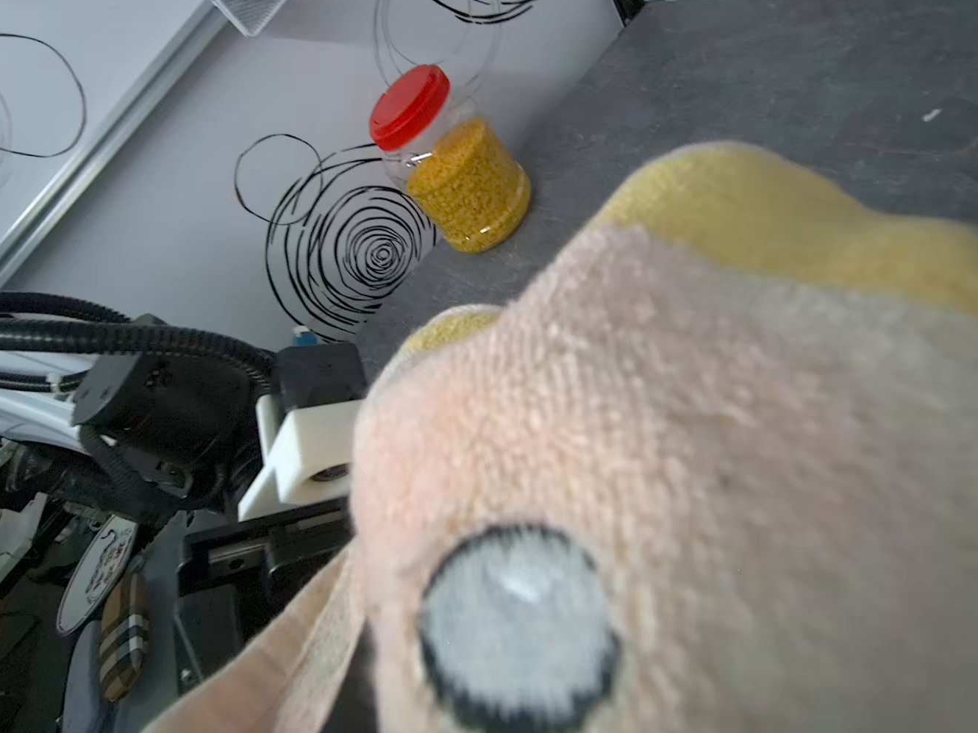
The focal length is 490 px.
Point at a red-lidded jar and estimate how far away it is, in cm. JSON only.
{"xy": [448, 162], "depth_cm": 58.4}
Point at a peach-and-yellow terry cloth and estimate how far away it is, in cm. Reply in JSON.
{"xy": [669, 409], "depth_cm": 5.3}
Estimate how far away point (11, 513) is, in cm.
110.3
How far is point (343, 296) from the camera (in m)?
0.797
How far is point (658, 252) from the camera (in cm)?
6.3
